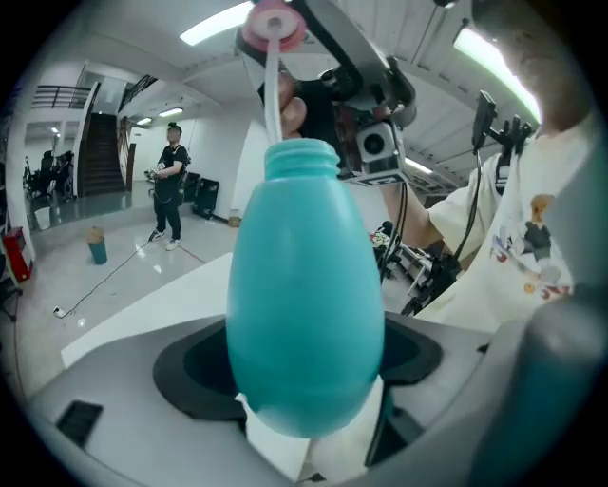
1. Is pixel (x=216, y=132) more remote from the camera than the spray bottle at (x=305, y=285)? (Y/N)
Y.
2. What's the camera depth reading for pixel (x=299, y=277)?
0.3ft.
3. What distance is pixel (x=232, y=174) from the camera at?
9.3ft.
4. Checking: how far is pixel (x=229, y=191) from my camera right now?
9.7ft.
